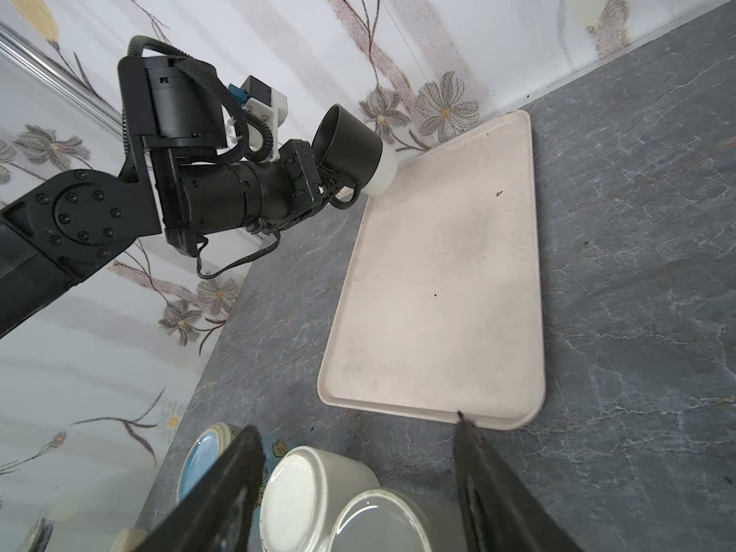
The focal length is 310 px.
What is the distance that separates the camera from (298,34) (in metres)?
0.472

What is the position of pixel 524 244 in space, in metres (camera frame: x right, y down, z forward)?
(0.160, -0.031, 0.327)

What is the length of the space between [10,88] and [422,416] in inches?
35.29

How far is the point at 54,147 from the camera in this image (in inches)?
23.27

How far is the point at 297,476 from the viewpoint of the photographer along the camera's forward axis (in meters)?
0.272

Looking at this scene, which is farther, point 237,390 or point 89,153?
point 89,153

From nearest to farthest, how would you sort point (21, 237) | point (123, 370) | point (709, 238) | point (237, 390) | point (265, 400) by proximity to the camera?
1. point (21, 237)
2. point (709, 238)
3. point (265, 400)
4. point (237, 390)
5. point (123, 370)

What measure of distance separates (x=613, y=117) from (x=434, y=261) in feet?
0.762

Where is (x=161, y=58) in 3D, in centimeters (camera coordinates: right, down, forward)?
(-15.1, -14.9, 21.5)

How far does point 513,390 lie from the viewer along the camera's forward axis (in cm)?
26.9

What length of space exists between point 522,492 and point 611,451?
0.676ft

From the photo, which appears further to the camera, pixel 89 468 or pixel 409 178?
pixel 89 468

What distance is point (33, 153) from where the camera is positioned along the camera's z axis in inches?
22.31

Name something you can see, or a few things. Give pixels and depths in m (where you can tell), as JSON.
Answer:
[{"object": "mug", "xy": [351, 153]}, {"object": "handle", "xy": [345, 203]}, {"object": "tray", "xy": [437, 286], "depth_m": 0.375}]

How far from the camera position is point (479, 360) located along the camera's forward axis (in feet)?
0.982

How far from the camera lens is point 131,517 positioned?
59.7 centimetres

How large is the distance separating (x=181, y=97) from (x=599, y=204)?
0.371 metres

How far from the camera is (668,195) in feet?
0.879
